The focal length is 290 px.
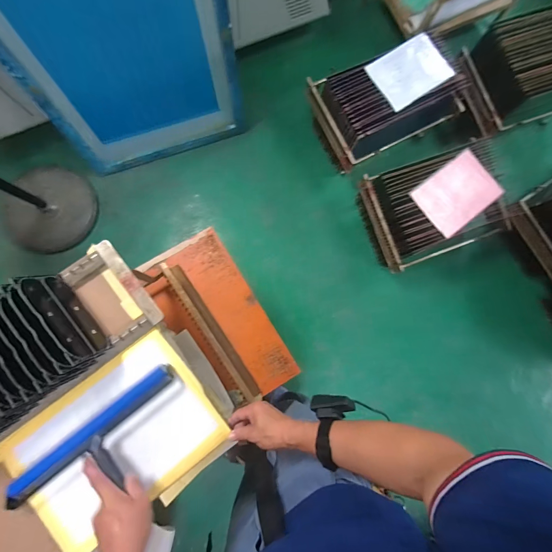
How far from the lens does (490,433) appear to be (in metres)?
1.451

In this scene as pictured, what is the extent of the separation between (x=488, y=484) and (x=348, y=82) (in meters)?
1.293

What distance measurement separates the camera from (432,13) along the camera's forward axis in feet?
3.924

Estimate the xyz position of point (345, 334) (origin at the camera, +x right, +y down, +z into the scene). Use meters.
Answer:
(0.321, 0.270, 1.341)

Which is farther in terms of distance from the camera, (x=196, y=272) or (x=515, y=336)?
(x=515, y=336)

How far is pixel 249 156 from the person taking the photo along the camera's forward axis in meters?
1.513

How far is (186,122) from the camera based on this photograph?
4.136ft

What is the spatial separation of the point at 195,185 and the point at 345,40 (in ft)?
3.556

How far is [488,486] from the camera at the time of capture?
0.232 meters

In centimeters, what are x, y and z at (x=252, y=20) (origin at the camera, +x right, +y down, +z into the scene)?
(-9.5, -104.3, 117.5)

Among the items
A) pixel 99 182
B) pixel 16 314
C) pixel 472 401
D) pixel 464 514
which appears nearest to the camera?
pixel 464 514

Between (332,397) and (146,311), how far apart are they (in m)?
0.358

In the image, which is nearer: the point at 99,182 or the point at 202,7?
the point at 202,7

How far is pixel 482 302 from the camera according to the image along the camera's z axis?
1389 mm

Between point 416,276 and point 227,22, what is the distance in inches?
48.96

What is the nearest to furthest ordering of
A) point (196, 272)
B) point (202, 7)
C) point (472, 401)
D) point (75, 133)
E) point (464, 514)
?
point (464, 514) < point (196, 272) < point (202, 7) < point (75, 133) < point (472, 401)

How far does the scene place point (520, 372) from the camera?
1.417 m

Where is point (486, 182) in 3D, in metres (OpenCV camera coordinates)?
(0.792, -0.353, 1.085)

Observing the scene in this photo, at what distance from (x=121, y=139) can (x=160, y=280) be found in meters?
0.858

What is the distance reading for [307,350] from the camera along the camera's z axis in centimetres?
129.0

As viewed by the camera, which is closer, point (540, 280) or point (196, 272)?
point (196, 272)

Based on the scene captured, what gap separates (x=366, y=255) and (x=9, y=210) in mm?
1620

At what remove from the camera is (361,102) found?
1.120 m
